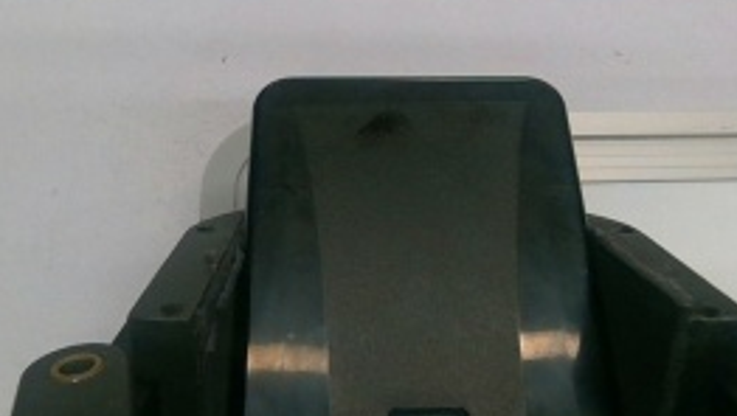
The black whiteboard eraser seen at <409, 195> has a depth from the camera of 9 centimeters.
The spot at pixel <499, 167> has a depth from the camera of 9 centimeters.
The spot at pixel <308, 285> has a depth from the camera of 8 centimeters.
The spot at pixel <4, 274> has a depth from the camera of 12 centimeters.
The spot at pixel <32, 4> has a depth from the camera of 16 centimeters.
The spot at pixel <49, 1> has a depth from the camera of 16 centimeters.
